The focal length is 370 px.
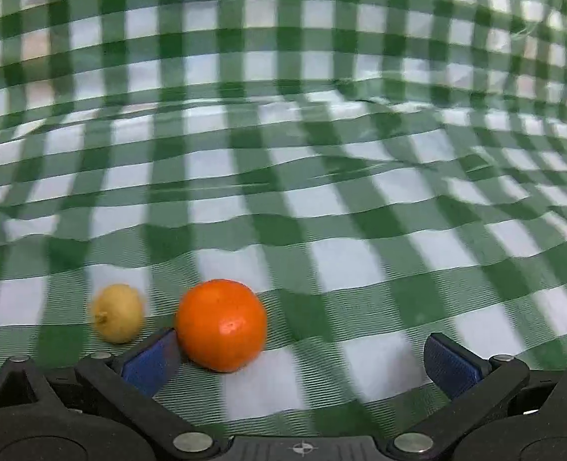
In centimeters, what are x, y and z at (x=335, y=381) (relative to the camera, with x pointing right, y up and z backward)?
(2.0, -6.0, -13.9)

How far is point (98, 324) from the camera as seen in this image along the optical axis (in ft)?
0.457

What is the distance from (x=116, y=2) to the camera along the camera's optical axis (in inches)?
11.92

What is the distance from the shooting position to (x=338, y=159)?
27.0cm

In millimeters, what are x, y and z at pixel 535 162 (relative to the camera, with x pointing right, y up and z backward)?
(259, 73, -319)

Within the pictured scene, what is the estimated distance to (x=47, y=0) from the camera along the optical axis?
277 millimetres

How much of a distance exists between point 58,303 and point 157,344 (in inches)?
3.27

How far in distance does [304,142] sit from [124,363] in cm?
22.8

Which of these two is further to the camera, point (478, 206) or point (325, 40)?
point (325, 40)

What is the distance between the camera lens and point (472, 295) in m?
0.175

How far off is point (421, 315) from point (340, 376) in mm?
53

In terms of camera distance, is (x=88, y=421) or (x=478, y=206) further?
(x=478, y=206)

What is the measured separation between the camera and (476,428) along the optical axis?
0.059 m

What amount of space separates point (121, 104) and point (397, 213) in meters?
0.282

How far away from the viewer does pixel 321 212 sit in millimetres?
221

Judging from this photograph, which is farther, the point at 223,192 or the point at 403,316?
the point at 223,192

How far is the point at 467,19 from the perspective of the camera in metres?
0.367

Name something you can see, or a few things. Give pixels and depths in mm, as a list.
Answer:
- green-and-white checked cloth (307, 160): 267 mm
- orange mandarin (220, 324): 133 mm
- small yellow fruit (117, 319): 140 mm
